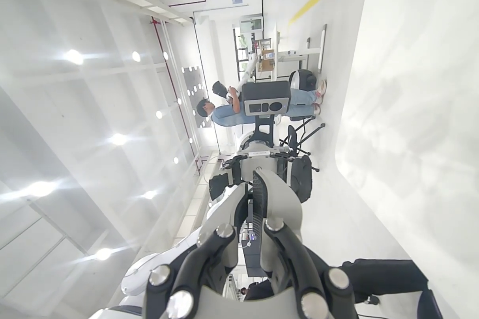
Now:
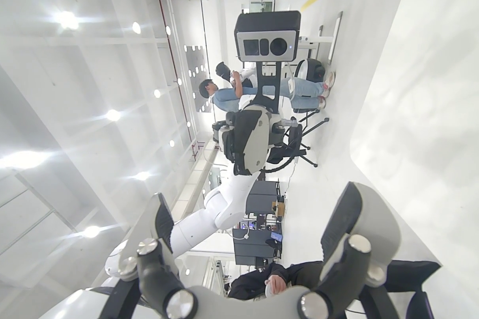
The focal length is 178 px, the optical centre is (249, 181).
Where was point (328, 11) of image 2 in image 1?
[313, 24]
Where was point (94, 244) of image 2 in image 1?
[107, 266]
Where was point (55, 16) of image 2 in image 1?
[62, 54]
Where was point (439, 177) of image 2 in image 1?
[396, 188]
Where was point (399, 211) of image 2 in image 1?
[373, 218]
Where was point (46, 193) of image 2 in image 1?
[59, 219]
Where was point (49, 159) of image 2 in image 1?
[60, 187]
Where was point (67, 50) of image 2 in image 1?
[74, 83]
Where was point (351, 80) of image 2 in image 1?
[341, 87]
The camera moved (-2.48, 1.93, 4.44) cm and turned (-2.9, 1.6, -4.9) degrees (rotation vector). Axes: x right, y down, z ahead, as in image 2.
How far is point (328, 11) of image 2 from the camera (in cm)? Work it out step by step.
Match in image 1: (313, 24)
Lens distortion: small
With the camera's turn undone = (313, 24) rotated by (2.9, -1.6, 4.9) degrees = (324, 15)
Parallax in x = 324 - 328 = -4 px, too small to triangulate
Depth by eye ≈ 225.8 cm
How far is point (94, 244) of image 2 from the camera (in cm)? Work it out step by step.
Match in image 1: (107, 266)
Lens distortion: small
With the camera's turn undone = (107, 266) rotated by (2.9, -1.6, 4.9) degrees = (95, 244)
Parallax in x = 95 - 94 = 1 px, too small to triangulate
Depth by eye ≈ 370.7 cm
